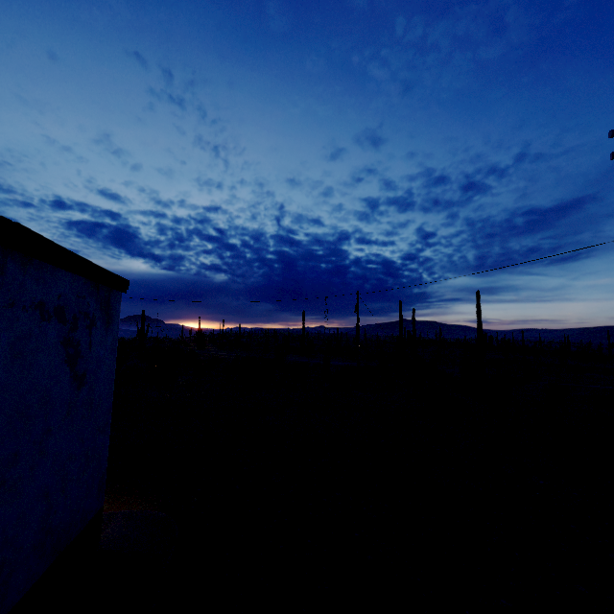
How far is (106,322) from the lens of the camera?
5543 mm

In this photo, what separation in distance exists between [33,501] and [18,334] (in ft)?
6.97

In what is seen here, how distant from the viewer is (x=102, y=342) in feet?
17.8

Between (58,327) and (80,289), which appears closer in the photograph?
(58,327)

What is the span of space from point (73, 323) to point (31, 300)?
0.96 meters

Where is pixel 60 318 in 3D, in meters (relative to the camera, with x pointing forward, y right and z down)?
(4.21, -3.38, 0.16)

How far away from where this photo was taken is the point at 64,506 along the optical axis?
447 centimetres

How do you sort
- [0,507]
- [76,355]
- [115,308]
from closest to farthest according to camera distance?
[0,507]
[76,355]
[115,308]

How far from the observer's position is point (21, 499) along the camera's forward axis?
3.59m

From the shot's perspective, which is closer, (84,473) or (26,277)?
(26,277)

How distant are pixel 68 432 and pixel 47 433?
1.72 ft

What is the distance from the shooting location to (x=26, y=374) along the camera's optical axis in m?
3.59

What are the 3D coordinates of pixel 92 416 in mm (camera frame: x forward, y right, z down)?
(5188, -3623, 1856)

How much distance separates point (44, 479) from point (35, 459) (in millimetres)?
399

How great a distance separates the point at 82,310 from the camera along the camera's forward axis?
4762 mm

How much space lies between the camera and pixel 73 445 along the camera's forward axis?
183 inches

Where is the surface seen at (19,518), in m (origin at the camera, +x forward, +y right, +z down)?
(3.57, -3.34, 2.46)

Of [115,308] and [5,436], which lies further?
[115,308]

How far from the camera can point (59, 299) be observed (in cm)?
415

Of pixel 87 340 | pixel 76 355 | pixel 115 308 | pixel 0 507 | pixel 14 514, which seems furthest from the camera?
pixel 115 308

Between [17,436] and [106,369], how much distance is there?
85.8 inches

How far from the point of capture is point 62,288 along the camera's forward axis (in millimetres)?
4227

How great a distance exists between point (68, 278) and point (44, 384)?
1453 millimetres
